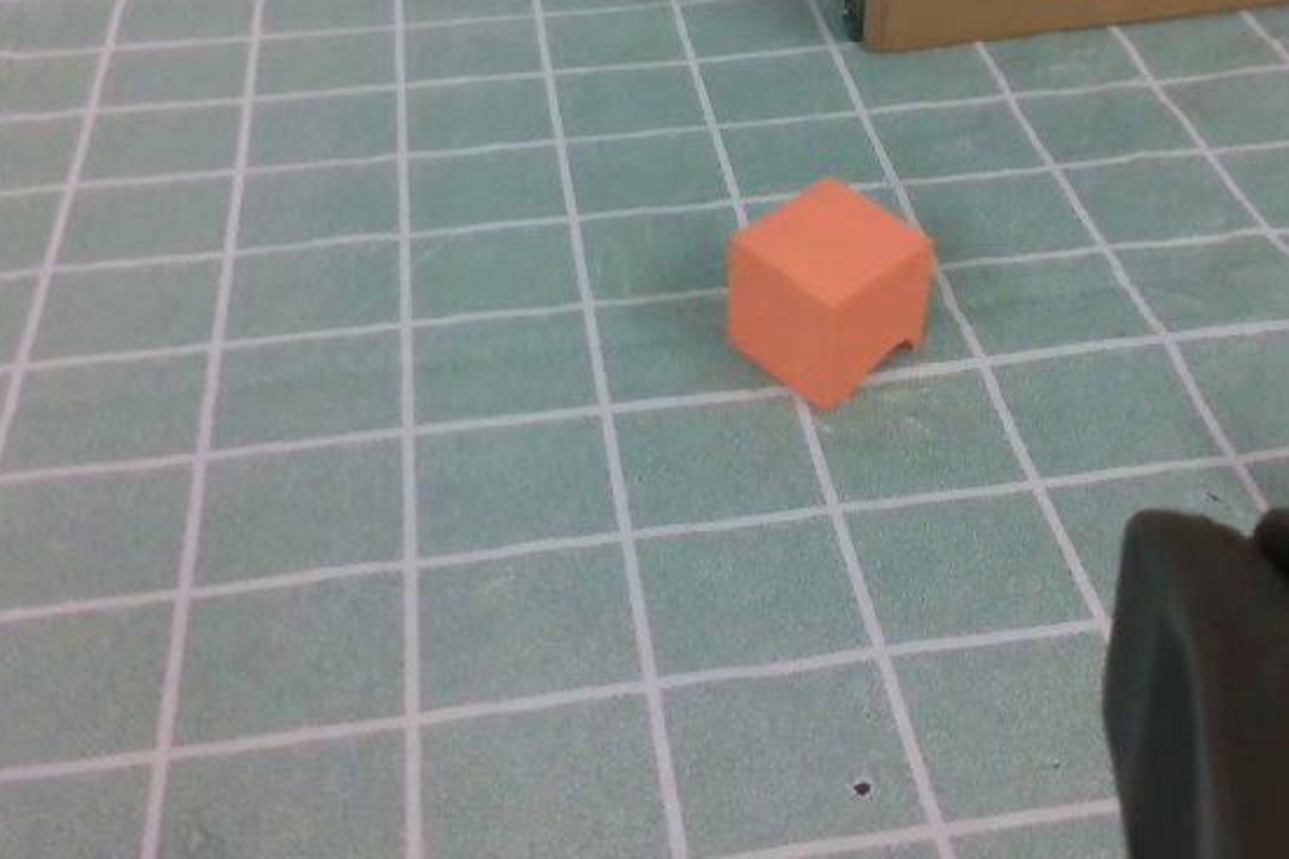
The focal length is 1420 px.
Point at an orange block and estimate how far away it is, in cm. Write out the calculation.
Pixel: (826, 289)
Edge pixels: (766, 369), (885, 209)
Apparent span = √((885 - 766)² + (369 - 209)²) = 199 px
Real span ≈ 5.0 cm
Distance from the camera = focal length × real span / apparent span = 1420 × 5.0 / 199 = 35.7 cm
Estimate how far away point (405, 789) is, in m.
0.275
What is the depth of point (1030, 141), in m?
0.436
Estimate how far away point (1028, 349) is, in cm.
36.6
